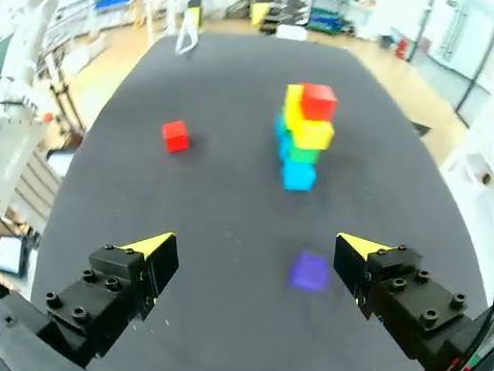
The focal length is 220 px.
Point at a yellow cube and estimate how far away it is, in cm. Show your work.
Position in the image: (313, 135)
Edges: (293, 133), (332, 136)
Span in the image = sqrt((332 - 293)^2 + (136 - 133)^2) = 39 px
True span: about 4.4 cm
Depth = focal length * true span / span in the image = 220 * 4.4 / 39 = 24.8 cm
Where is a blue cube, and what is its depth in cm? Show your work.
Position in the image: (300, 175)
Edges: (282, 174), (316, 174)
Span in the image = 316 - 282 = 34 px
True span: about 4.0 cm
Depth = focal length * true span / span in the image = 220 * 4.0 / 34 = 25.9 cm
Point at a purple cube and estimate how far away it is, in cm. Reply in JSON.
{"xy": [309, 270], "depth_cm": 18.1}
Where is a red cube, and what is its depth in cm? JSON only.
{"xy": [175, 135], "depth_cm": 27.9}
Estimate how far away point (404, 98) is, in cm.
225.3
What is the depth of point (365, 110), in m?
0.425
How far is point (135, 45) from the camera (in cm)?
246.5
